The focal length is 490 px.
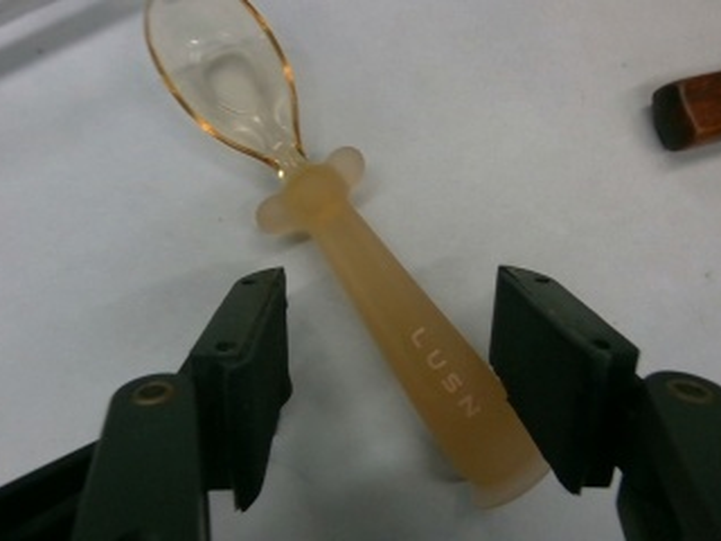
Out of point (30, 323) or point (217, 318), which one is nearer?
point (217, 318)

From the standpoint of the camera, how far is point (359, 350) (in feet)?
0.366

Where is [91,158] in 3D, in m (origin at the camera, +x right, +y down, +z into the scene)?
(-0.065, -0.027, 0.117)

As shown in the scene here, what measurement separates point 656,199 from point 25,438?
15.7cm

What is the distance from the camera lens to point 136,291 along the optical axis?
11.2cm

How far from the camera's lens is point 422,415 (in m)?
0.100

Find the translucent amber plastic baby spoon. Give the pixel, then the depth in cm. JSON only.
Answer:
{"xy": [372, 280], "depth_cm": 10.5}

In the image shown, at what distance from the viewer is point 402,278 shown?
0.106 meters

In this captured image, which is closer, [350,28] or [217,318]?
[217,318]

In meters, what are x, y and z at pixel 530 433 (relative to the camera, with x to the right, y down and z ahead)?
(0.028, 0.027, 0.081)

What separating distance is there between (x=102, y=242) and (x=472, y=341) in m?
0.089

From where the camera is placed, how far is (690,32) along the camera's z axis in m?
0.128

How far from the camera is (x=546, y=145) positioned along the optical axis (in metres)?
0.122

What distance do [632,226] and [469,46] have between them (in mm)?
61

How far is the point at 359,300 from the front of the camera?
0.343 feet

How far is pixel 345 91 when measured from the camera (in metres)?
0.122

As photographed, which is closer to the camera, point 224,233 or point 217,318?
point 217,318

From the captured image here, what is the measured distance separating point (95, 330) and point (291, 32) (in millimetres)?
87
